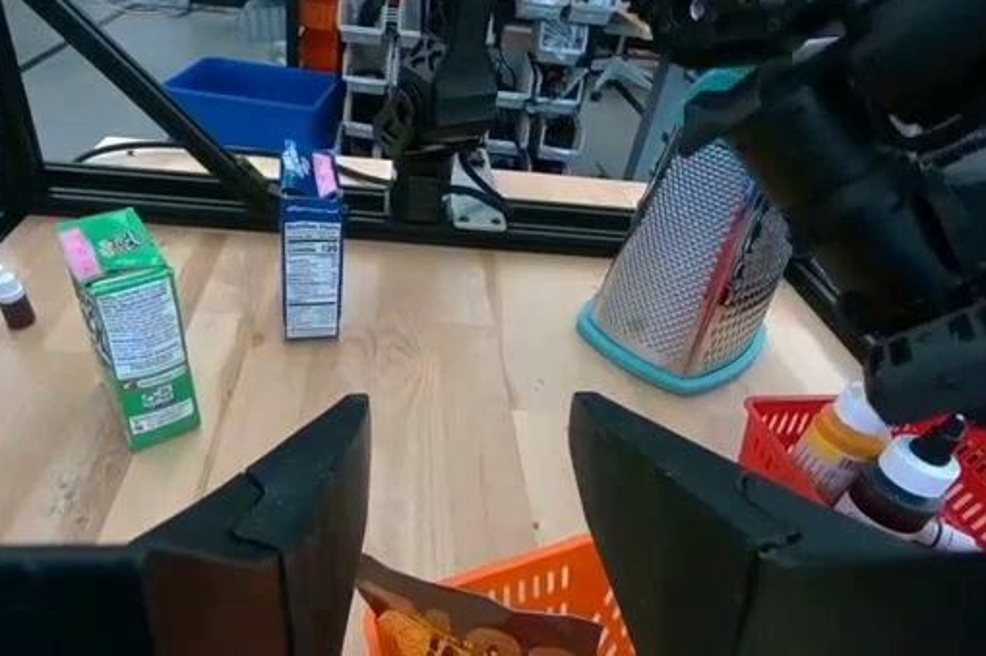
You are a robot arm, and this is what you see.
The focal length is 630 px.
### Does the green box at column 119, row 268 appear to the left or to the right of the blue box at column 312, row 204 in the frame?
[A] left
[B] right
A

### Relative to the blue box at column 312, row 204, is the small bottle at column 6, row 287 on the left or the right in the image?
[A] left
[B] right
A

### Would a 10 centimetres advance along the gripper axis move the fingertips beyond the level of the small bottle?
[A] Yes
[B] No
B

